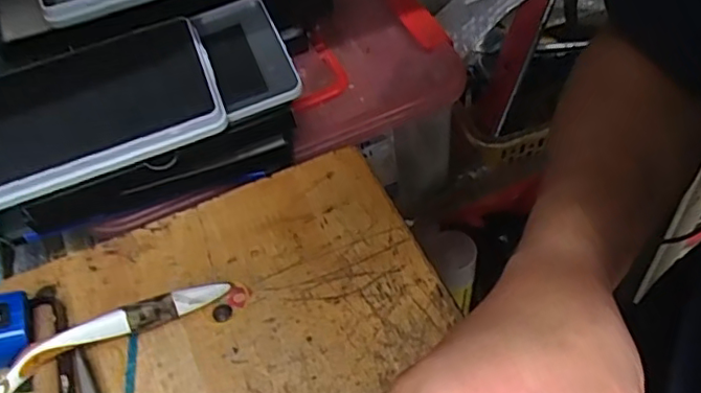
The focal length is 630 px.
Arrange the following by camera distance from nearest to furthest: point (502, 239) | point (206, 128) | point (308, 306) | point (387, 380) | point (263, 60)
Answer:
point (387, 380)
point (308, 306)
point (206, 128)
point (263, 60)
point (502, 239)

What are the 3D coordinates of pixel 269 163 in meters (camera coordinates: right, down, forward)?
(-0.054, -0.022, 0.430)

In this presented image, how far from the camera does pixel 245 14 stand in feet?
1.466

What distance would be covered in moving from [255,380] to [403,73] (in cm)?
27.0

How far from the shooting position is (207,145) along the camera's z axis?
15.65 inches

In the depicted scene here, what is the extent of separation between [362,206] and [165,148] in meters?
0.122

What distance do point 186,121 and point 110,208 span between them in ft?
0.268

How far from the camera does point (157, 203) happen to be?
1.391 ft

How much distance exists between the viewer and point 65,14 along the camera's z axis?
405 mm

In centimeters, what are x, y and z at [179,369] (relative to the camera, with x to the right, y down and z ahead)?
(-8.8, 9.0, 32.8)

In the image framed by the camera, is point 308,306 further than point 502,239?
No

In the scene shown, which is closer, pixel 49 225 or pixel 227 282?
pixel 227 282

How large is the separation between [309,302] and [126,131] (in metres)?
0.146

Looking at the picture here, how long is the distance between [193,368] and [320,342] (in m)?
0.067

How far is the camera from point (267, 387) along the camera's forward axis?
0.318 m

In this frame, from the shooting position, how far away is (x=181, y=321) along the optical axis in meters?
0.344

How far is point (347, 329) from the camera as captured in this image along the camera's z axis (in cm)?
33.2

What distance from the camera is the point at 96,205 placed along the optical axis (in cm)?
40.1

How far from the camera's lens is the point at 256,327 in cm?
33.9

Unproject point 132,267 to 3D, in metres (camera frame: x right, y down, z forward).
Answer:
(-0.125, 0.041, 0.371)

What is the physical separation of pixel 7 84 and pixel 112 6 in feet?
0.261

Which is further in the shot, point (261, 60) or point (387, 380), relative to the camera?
point (261, 60)

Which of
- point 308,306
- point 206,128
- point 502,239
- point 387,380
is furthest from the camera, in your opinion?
point 502,239
